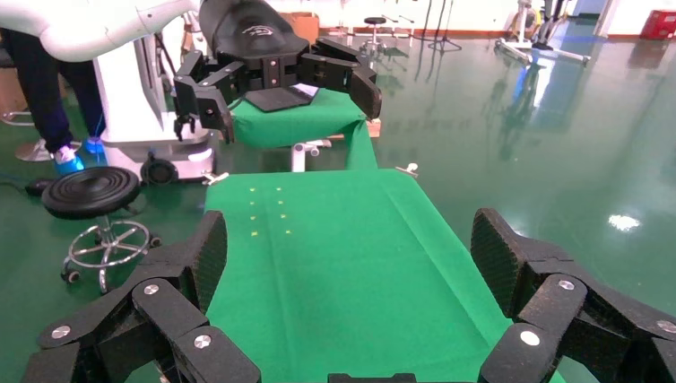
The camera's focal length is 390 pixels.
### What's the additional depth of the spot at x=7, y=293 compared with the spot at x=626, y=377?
126.5 centimeters

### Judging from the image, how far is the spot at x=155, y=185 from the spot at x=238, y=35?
192.3 centimeters

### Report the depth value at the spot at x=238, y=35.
31.1 centimeters

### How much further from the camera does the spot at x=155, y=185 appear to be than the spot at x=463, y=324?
136.4 centimeters

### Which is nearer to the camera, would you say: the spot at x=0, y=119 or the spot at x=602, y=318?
the spot at x=602, y=318

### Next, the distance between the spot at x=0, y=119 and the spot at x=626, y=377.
351.9 centimeters

